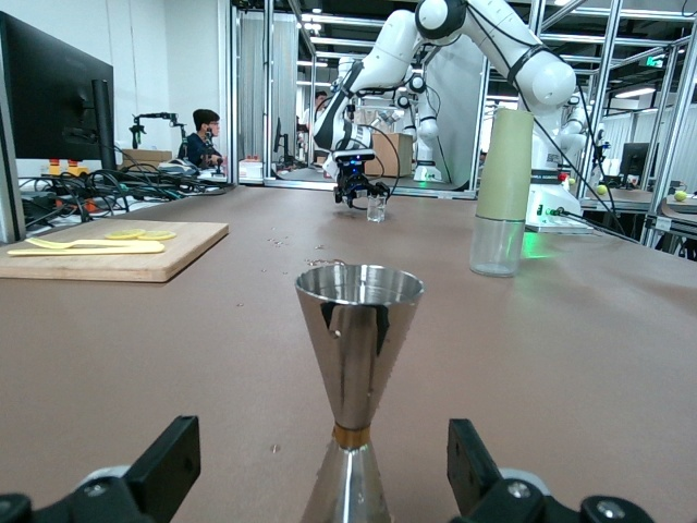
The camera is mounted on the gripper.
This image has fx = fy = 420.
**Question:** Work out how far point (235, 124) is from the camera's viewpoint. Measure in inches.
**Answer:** approx. 68.4 in

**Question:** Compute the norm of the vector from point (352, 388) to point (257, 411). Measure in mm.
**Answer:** approx. 141 mm

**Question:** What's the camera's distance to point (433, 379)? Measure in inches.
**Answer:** approx. 12.6 in

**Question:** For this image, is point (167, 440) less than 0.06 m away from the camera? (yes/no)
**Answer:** no

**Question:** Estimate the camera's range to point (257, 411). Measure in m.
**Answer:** approx. 0.267 m

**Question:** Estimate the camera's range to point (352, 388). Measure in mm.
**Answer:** approx. 149 mm

